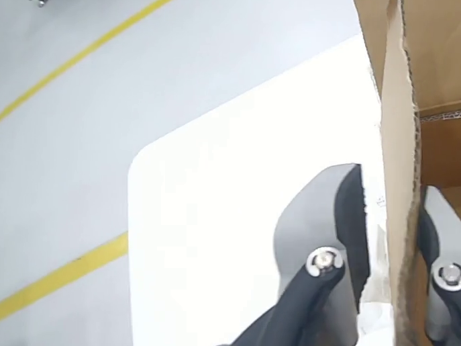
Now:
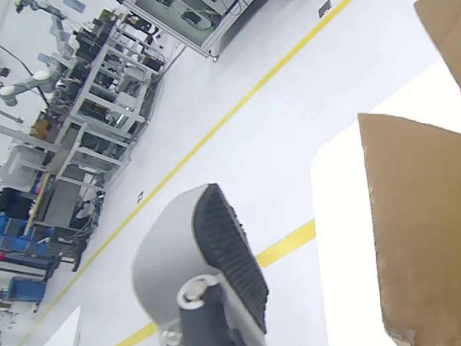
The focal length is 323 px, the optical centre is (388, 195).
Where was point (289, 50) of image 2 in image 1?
[140, 9]
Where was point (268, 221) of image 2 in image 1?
[94, 215]
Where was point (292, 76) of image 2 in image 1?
[141, 40]
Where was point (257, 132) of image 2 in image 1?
[88, 103]
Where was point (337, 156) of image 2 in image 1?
[165, 159]
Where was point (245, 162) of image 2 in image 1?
[68, 139]
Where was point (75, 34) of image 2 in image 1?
out of view
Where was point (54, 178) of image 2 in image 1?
out of view
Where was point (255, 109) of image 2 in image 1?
[88, 74]
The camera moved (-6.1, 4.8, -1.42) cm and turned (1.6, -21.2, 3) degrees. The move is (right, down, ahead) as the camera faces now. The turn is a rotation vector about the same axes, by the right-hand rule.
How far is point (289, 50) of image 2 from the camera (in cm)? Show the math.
Match in image 1: (140, 9)
Lens distortion: too large to triangulate
Depth ≈ 228.0 cm
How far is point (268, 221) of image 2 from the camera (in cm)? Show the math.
Match in image 1: (94, 215)
Lens distortion: too large to triangulate
Depth ≈ 176.7 cm
